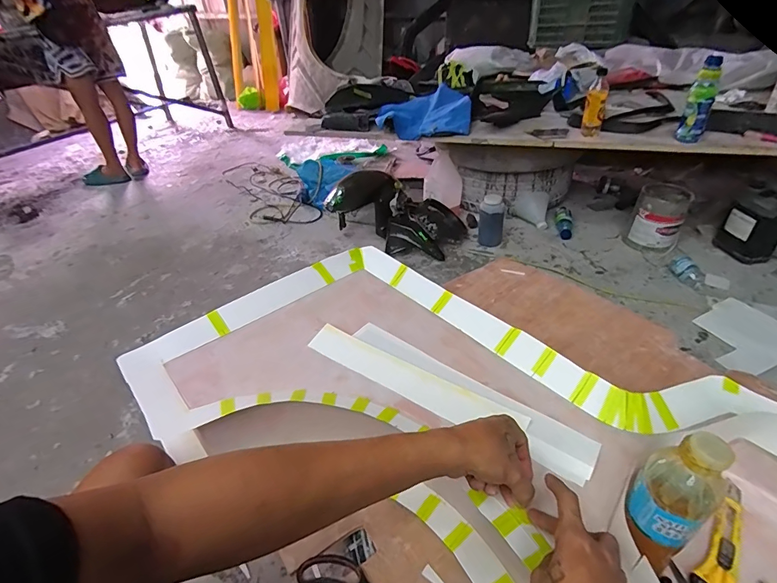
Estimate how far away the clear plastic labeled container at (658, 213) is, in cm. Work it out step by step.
Edge pixels: (671, 183), (645, 250)
Actual span: about 26.3 cm
Apparent span = sqrt((671 - 645)^2 + (250 - 183)^2) = 72 px
Focal length: about 410 px
Distance = focal length * actual span / apparent span = 410 * 26.3 / 72 = 149.8 cm
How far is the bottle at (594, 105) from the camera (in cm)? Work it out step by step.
Edge pixels: (603, 67), (589, 136)
Actual span: about 21.7 cm
Apparent span = sqrt((603 - 589)^2 + (136 - 67)^2) = 70 px
Distance = focal length * actual span / apparent span = 410 * 21.7 / 70 = 127.1 cm
